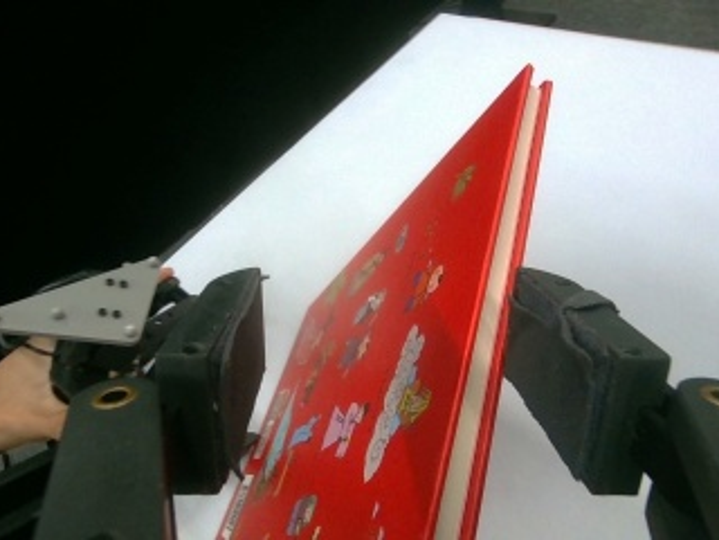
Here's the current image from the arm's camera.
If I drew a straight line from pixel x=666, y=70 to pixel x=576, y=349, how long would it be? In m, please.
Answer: About 0.397m, straight-line.
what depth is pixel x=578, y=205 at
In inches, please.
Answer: Estimated at 13.2in.
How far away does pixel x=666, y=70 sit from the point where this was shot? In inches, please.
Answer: Its depth is about 14.9in.
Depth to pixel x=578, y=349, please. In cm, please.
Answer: Its depth is about 7.6cm.
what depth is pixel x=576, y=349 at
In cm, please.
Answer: Around 7.7cm.
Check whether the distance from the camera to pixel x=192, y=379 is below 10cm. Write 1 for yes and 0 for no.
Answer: 1
